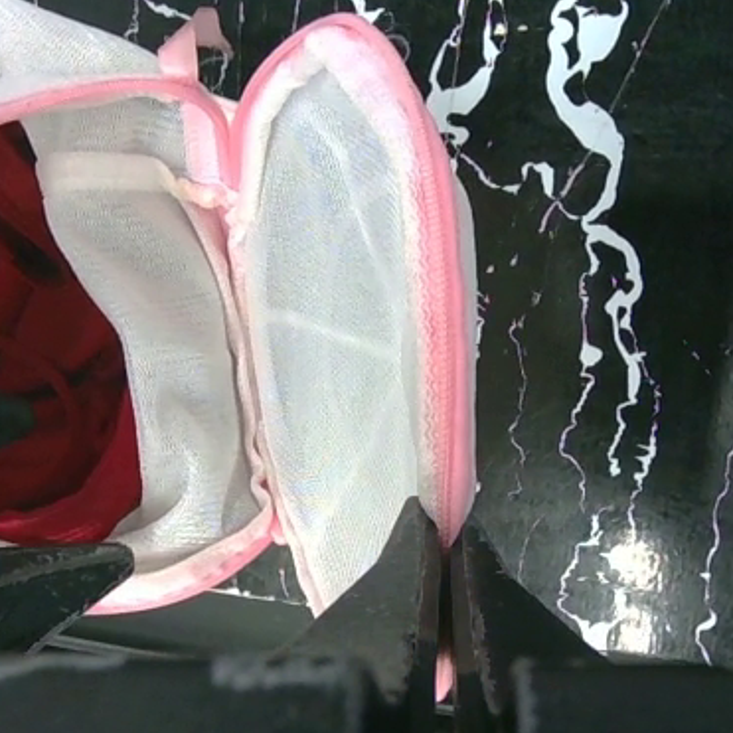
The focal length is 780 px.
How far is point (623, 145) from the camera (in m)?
0.239
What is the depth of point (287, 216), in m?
0.215
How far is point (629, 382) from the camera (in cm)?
25.1
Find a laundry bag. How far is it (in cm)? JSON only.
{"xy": [218, 291], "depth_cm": 23.3}
